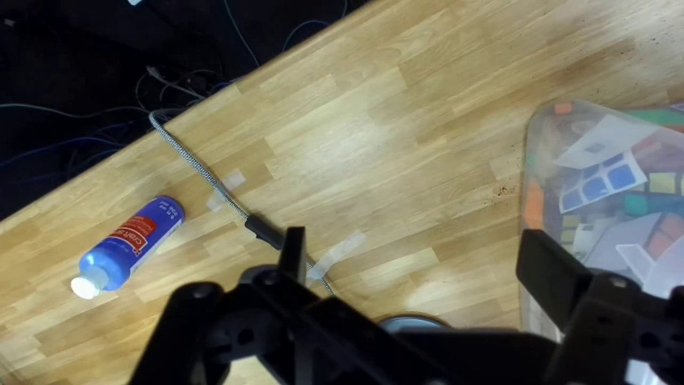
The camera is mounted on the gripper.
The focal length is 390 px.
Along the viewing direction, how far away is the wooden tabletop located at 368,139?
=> Approx. 457 mm.
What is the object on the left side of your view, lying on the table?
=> It is a blue bottle with a white cap and a red label.
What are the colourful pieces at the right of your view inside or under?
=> They are inside or under a clear plastic container.
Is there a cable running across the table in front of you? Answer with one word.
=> Yes
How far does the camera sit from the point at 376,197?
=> Approx. 490 mm.
